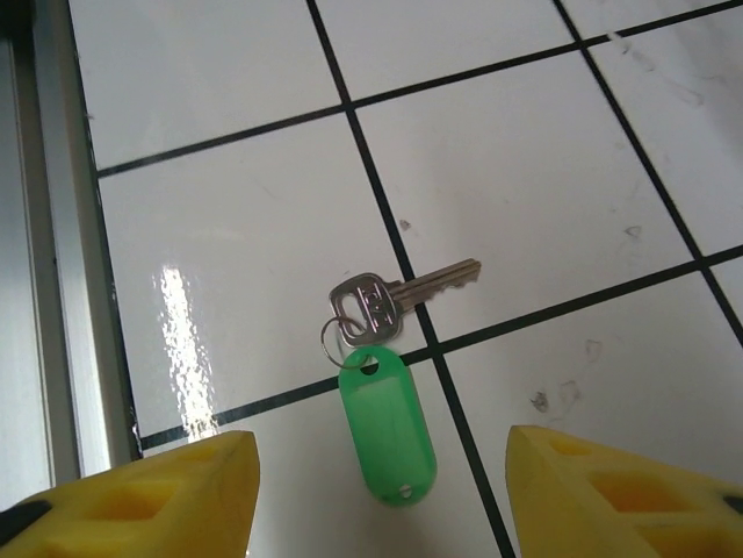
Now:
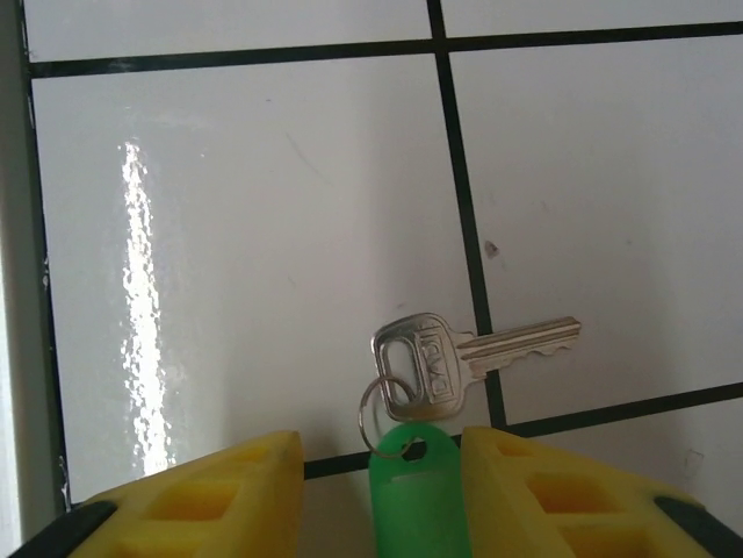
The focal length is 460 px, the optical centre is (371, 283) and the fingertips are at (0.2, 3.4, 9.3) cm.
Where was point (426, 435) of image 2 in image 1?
[377, 354]
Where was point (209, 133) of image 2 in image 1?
[207, 188]
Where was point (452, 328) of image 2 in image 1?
[384, 280]
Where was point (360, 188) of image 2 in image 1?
[308, 202]
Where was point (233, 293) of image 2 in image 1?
[232, 283]
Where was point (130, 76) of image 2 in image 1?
[156, 164]
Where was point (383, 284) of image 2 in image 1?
[332, 260]
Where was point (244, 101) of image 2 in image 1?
[227, 165]
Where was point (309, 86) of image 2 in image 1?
[267, 148]
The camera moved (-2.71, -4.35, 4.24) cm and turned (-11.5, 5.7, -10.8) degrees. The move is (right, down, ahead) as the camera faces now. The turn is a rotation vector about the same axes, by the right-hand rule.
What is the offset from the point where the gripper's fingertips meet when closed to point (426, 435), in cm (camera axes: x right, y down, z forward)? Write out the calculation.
Same point in image 1: (377, 354)
Lens distortion: small
Corrected for the turn = (377, 354) rotated by (11.5, -5.7, 10.8) degrees = (327, 257)
Disparity in y = 257 - 435 = -178 px
Pixels from centre = 257 - 283 = -26 px
Depth = (focal length * move down - pixels from centre * move ahead) / disparity = (460 * (-4.35) - (-26) * 4.24) / (-178) = (-2001 - (-110.24)) / (-178) = -1890.76 / (-178) = 10.6 cm
Right of the camera = (x - centre x) * depth / focal length = (426 - 371) * 10.6 / 460 = 1.3 cm
Down from the camera = (y - centre y) * depth / focal length = (435 - 283) * 10.6 / 460 = 3.5 cm
From the fingertips = (right, down, depth) - fingertips = (1.3, 3.5, 10.6) - (0.2, 3.4, 9.3) = (1.1, 0.1, 1.3) cm
Between the fingers? maybe
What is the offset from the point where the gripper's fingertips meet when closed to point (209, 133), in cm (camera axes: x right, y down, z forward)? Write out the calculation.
Same point in image 1: (207, 188)
Lens distortion: small
Corrected for the turn = (207, 188) rotated by (11.5, -5.7, 10.8) degrees = (172, 42)
Disparity in y = 42 - 133 = -91 px
Pixels from centre = 42 - 283 = -241 px
Depth = (focal length * move down - pixels from centre * move ahead) / disparity = (460 * (-4.35) - (-241) * 4.24) / (-91) = (-2001 - (-1021.84)) / (-91) = -979.16 / (-91) = 10.8 cm
Right of the camera = (x - centre x) * depth / focal length = (209 - 371) * 10.8 / 460 = -3.8 cm
Down from the camera = (y - centre y) * depth / focal length = (133 - 283) * 10.8 / 460 = -3.5 cm
From the fingertips = (right, down, depth) - fingertips = (-3.8, -3.5, 10.8) - (0.2, 3.4, 9.3) = (-4.0, -6.9, 1.5) cm
Between the fingers? no
